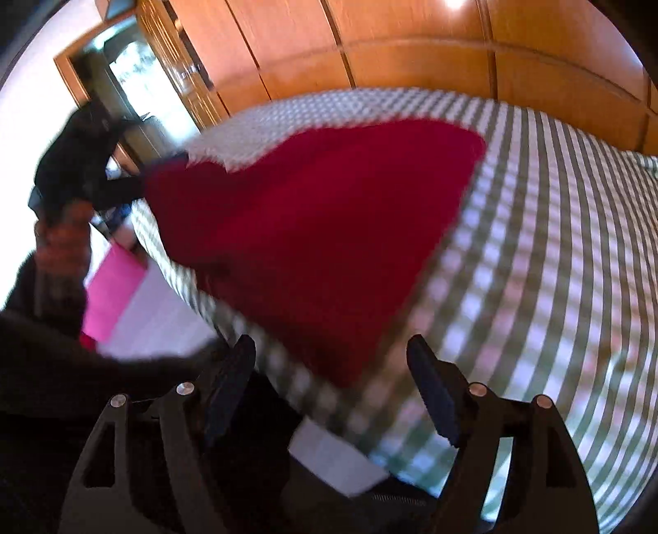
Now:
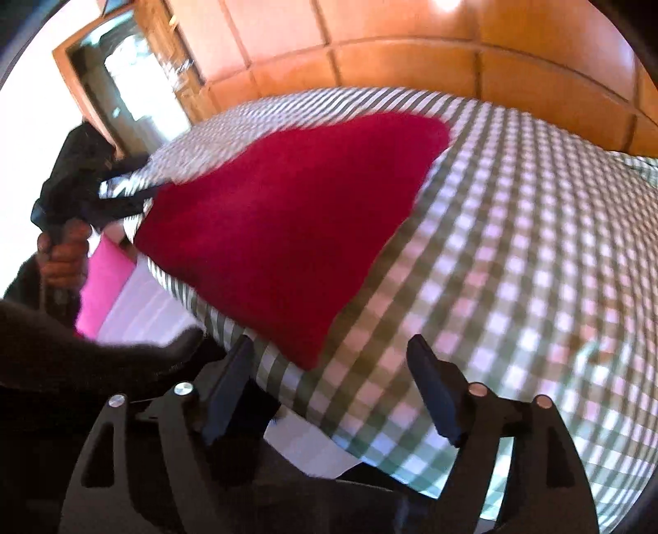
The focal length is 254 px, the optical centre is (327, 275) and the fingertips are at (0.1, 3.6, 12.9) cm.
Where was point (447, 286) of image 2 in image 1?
[486, 300]
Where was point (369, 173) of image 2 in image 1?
[402, 181]
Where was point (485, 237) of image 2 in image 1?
[519, 247]
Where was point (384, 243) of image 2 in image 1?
[427, 254]
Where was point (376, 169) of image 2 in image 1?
[409, 176]
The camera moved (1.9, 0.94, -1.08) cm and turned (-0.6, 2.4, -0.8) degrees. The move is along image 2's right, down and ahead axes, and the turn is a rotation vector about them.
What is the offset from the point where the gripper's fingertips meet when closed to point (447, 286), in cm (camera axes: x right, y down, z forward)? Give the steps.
Same point in image 1: (486, 300)
Lens distortion: too large to triangulate
Estimated depth ~ 16.5 cm
Right of the camera ~ 8.5 cm
Down from the camera ~ 0.8 cm
Offset = (right, down, depth) - fingertips = (8.5, 0.8, 16.5) - (0.1, 3.6, 12.9) = (8.4, -2.8, 3.6) cm
If I closed now, would that point be between the fingertips? no
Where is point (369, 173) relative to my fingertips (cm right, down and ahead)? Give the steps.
Same point in image 1: (402, 181)
Lens distortion: too large to triangulate
Estimated depth ~ 21.6 cm
Right of the camera ~ 3.8 cm
Down from the camera ~ -9.4 cm
Offset = (right, down, depth) - fingertips = (3.8, -9.4, 21.6) - (0.1, 3.6, 12.9) = (3.7, -13.0, 8.7) cm
If I closed now, would that point be between the fingertips? no
